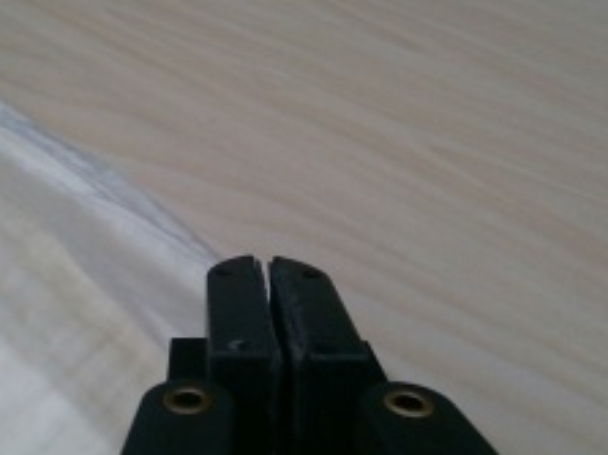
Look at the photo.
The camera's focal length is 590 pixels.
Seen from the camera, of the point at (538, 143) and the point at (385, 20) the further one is the point at (385, 20).
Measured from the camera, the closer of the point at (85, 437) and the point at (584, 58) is the point at (85, 437).
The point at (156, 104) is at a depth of 25.1 cm.
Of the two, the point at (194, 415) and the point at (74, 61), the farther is the point at (74, 61).
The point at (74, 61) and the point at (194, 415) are 24.4 cm apart.
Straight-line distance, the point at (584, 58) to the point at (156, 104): 19.0 cm.
